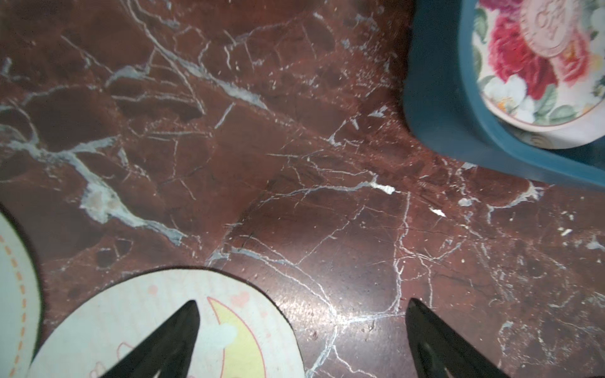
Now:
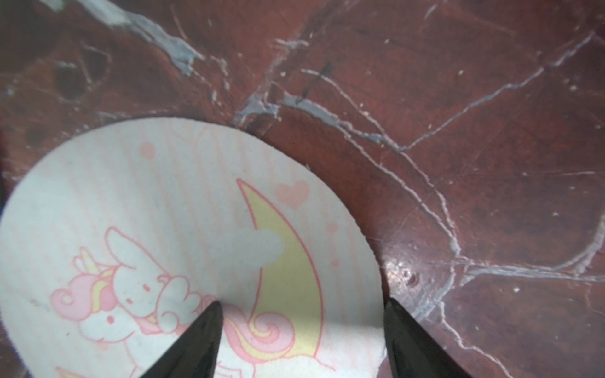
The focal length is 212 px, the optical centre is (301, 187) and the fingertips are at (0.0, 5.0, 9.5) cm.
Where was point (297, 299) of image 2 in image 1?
[248, 364]
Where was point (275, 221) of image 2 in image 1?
[230, 317]
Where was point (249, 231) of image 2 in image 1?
[215, 326]
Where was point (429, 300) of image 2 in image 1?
[326, 345]
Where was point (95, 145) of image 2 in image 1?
[118, 292]
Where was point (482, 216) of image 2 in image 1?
[342, 291]
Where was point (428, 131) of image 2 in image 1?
[306, 254]
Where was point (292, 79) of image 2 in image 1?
[235, 240]
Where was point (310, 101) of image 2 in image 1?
[245, 249]
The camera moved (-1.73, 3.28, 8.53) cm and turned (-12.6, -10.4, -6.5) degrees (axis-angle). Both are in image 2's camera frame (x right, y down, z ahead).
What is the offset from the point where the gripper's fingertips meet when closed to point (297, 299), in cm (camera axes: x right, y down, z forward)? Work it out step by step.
In image 1: (248, 364)
Lens distortion: small
Without the rotation = (248, 364) rotated by (12.6, 10.4, 6.5) degrees = (278, 289)
Parallax in x = 278 - 297 = -19 px
Pixels from centre = 278 - 301 = -23 px
Depth = (focal length · move right - pixels from centre · move ahead) / parallax = (212 · (-1.73) - (-23) · 8.53) / (-19) = (-366.76 - (-196.19)) / (-19) = -170.57 / (-19) = 9.0 cm
Right of the camera ≈ -0.2 cm
Down from the camera ≈ 4.4 cm
From the fingertips = (right, down, depth) - fingertips = (-0.2, 4.4, 9.0) - (0.0, 5.0, 9.5) = (-0.2, -0.6, -0.5) cm
If I closed now, would that point be between the fingertips? yes
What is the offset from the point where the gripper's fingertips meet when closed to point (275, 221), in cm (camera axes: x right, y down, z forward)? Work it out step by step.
In image 1: (230, 317)
Lens distortion: small, but non-square pixels can throw off triangulation
Estimated depth ≈ 8.6 cm
Right of the camera = (x - centre x) · depth / focal length = (275 - 301) · 8.6 / 212 = -1.1 cm
Down from the camera = (y - centre y) · depth / focal length = (221 - 187) · 8.6 / 212 = 1.4 cm
From the fingertips = (right, down, depth) - fingertips = (-1.1, 1.4, 8.6) - (0.0, 5.0, 9.5) = (-1.1, -3.6, -0.9) cm
If I closed now, would that point be between the fingertips? no
